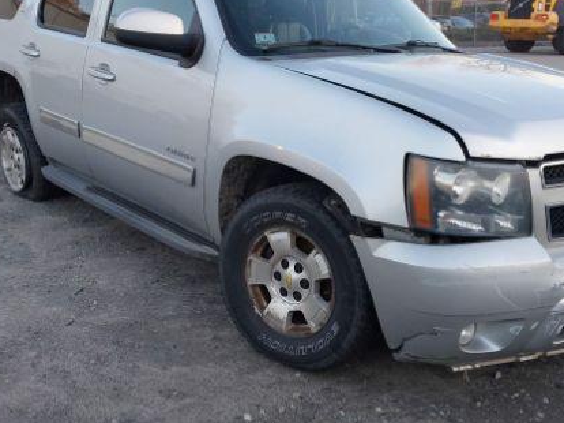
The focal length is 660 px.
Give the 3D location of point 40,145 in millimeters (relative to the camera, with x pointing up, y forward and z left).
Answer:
(474, 4727, 1731)

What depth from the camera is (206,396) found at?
277 cm

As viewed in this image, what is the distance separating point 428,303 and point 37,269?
102 inches

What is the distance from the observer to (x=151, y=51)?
341 cm

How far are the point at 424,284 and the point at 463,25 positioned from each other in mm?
24836

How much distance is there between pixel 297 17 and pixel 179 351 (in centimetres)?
179

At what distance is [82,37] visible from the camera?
3.97 m

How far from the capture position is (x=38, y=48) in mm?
4387

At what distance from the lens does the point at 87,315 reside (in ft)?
11.3

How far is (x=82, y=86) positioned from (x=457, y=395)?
2714 mm

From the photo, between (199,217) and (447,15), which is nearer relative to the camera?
(199,217)

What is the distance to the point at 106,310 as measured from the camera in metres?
3.50

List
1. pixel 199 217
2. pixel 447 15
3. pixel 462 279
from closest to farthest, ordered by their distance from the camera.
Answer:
pixel 462 279 < pixel 199 217 < pixel 447 15

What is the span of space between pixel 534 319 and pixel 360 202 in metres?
0.74

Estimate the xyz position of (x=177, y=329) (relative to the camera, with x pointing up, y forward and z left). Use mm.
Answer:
(-586, 3314, 519)

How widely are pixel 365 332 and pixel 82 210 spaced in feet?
10.1

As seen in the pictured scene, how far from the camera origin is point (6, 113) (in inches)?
197

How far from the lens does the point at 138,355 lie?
10.1 feet

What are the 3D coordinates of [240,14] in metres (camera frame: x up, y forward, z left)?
(0.97, 3.22, 0.21)

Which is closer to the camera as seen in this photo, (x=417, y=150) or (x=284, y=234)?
(x=417, y=150)

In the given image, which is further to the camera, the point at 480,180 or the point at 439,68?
the point at 439,68

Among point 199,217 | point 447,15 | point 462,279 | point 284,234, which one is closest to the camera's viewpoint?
point 462,279

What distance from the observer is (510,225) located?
2335mm
